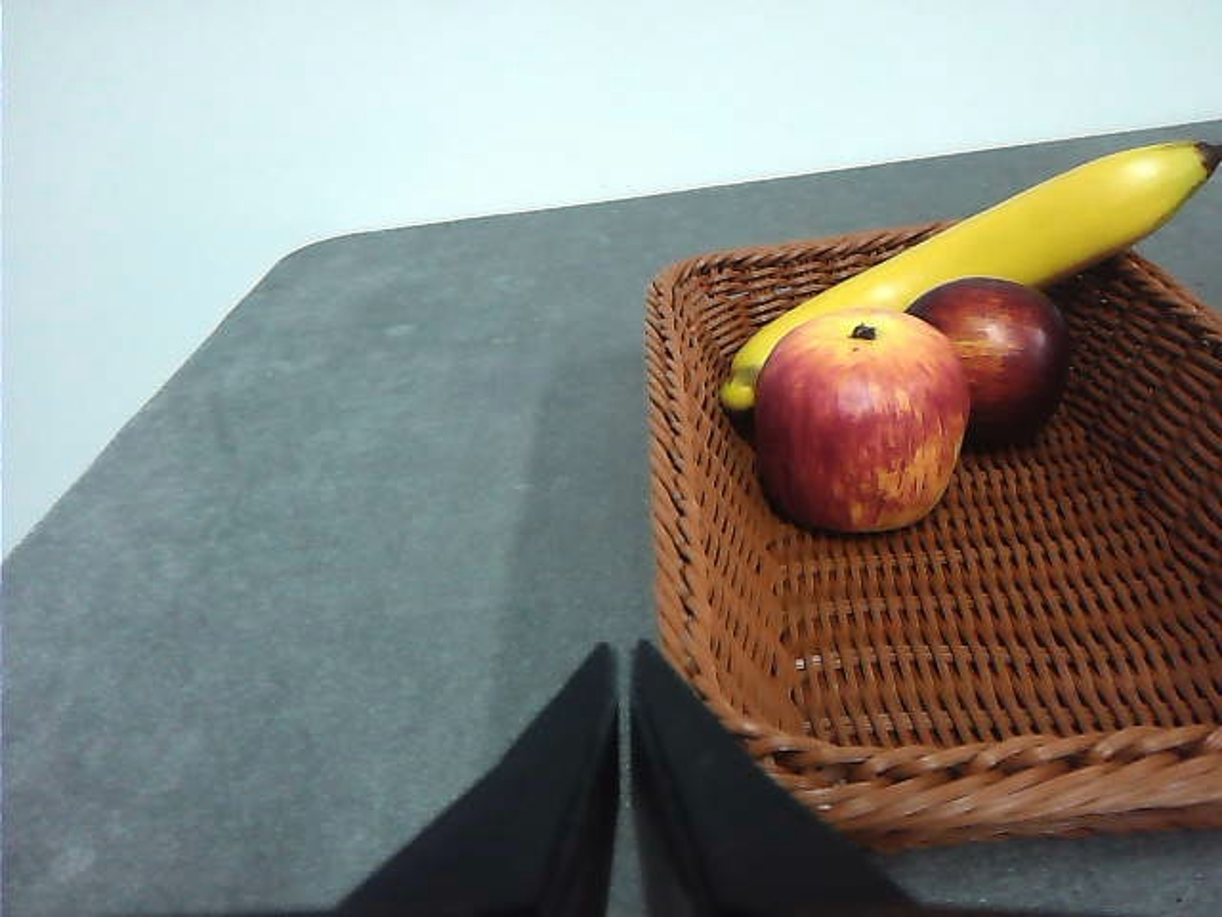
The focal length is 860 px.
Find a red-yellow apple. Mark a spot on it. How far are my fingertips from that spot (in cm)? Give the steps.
Where the fingertips would meet: at (632, 667), depth: about 12.3 cm
Red-yellow apple: at (863, 402), depth: about 26.6 cm
Ahead = object depth - fingertip depth = 26.6 - 12.3 = 14.3 cm
Right of the fingertips: about 7.2 cm
Down from the fingertips: about -4.7 cm
Straight-line distance = sqrt(ahead^2 + right^2 + down^2) = sqrt(14.3^2 + 7.2^2 + (-4.7)^2) = 16.7 cm
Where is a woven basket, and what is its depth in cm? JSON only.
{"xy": [999, 667], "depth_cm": 24.9}
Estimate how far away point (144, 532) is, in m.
0.379
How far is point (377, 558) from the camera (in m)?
0.341
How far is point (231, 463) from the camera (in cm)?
41.9
